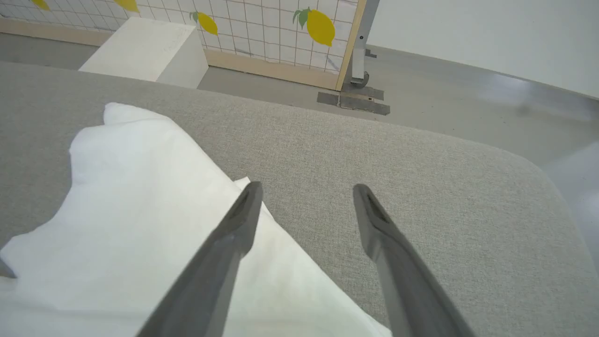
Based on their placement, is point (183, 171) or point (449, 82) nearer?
point (183, 171)

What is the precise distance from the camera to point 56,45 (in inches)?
32.74

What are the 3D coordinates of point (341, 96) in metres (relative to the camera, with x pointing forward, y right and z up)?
(0.803, 0.149, 0.250)

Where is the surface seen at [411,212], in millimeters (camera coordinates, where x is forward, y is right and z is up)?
(216, 107, -43)

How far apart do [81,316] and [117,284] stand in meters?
0.028

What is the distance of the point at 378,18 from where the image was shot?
0.727 metres

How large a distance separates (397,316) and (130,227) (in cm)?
20.1

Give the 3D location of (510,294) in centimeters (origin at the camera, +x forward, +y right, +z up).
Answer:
(19.1, 18.5, -11.0)

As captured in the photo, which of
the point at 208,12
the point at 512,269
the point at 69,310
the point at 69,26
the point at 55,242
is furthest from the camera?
the point at 69,26

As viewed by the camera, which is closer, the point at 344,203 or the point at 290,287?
the point at 290,287

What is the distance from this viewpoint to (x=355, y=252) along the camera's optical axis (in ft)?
0.626

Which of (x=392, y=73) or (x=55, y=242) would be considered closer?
(x=55, y=242)

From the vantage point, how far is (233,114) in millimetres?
261

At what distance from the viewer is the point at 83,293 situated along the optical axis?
154 millimetres

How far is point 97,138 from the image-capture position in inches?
7.59

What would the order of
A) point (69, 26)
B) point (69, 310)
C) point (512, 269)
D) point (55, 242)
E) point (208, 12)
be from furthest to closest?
point (69, 26) > point (208, 12) > point (512, 269) > point (55, 242) > point (69, 310)

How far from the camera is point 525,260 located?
0.687 ft

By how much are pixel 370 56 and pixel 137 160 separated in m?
0.961

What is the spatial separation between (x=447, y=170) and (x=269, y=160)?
0.195 metres

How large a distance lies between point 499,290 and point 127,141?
1.141 feet

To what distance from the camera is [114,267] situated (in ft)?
0.545

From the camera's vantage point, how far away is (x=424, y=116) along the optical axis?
2.624 ft

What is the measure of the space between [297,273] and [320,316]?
0.102 ft
